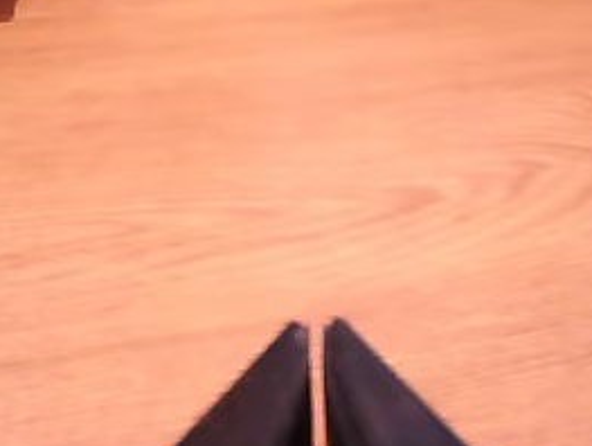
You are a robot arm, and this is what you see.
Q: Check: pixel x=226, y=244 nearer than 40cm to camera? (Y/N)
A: Y
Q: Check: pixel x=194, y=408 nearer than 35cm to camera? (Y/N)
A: Y
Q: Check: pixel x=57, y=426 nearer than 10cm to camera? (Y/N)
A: N
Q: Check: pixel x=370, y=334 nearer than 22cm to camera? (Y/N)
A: N
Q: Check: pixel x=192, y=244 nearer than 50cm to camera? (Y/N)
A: Y
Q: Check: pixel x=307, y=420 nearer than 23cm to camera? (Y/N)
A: Y
